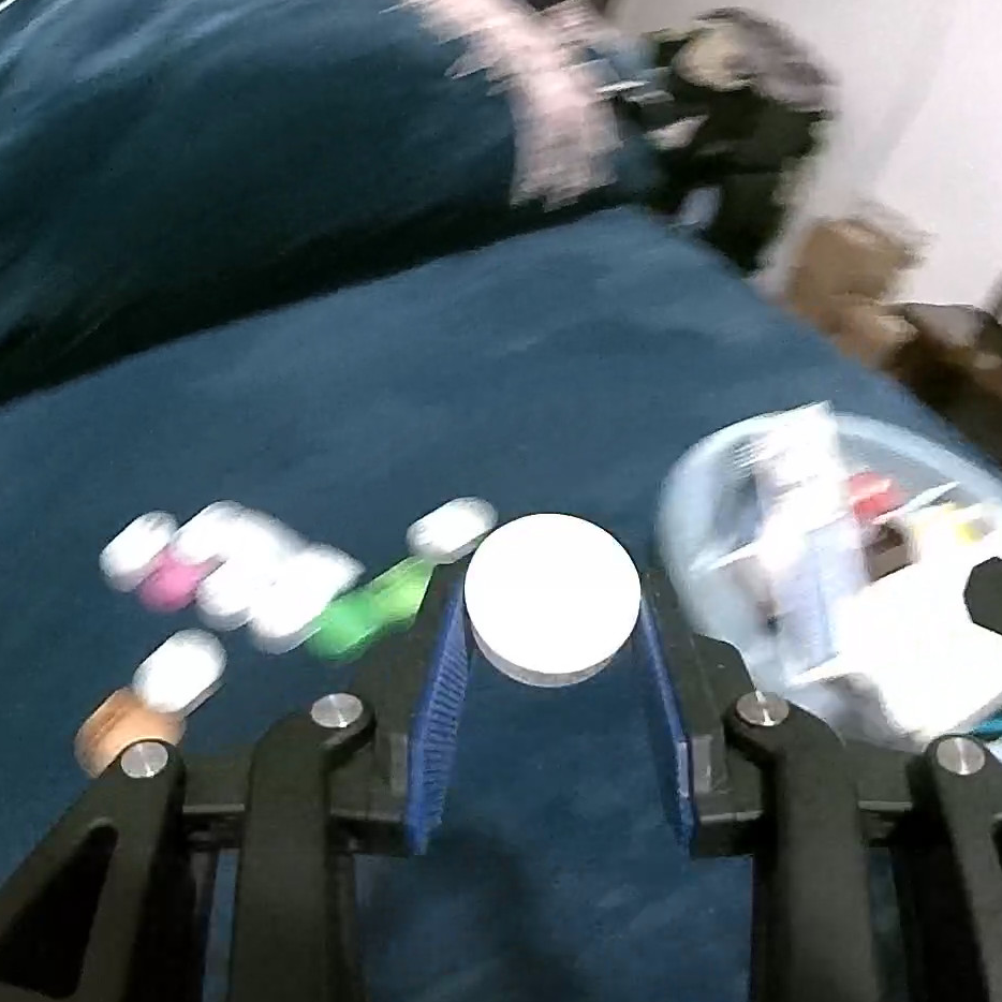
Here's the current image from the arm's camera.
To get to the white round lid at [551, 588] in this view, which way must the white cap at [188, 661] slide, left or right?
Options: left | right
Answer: right
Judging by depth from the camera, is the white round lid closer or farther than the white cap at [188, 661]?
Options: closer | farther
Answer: closer
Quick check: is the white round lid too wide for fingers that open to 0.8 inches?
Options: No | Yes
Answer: Yes
